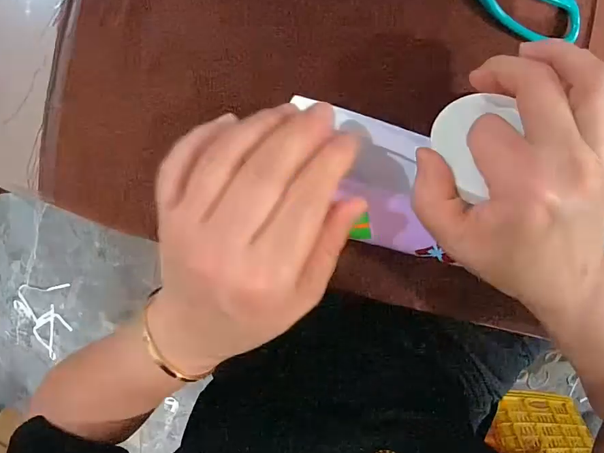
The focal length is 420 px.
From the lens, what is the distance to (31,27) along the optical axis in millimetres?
198

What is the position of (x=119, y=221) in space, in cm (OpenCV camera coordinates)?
(-11.2, -0.3, 24.2)

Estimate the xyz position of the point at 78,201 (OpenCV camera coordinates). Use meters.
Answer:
(-0.143, -0.015, 0.239)

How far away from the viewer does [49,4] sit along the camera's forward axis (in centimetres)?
19.4

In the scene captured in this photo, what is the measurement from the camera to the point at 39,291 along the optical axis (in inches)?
46.97

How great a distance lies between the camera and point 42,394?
25.1 cm

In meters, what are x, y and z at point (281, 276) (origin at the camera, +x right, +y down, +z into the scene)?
(-0.008, 0.020, 0.168)

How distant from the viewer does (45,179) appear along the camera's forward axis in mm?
234

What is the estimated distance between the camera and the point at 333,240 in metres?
0.18

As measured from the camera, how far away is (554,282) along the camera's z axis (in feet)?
0.55

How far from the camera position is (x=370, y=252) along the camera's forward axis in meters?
0.28

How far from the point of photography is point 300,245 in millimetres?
169
